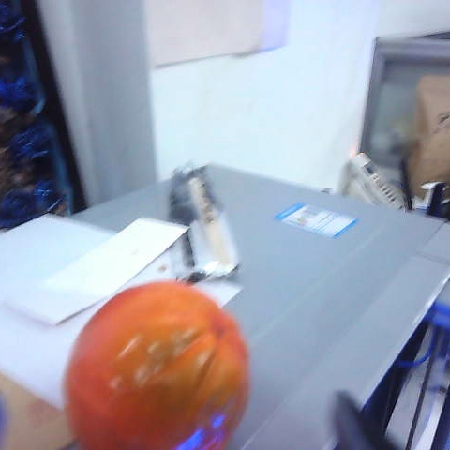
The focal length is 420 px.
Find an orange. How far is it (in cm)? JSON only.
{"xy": [157, 367], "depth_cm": 14.5}
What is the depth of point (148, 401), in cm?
14.2
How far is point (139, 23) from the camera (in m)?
0.541
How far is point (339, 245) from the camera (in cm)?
35.7
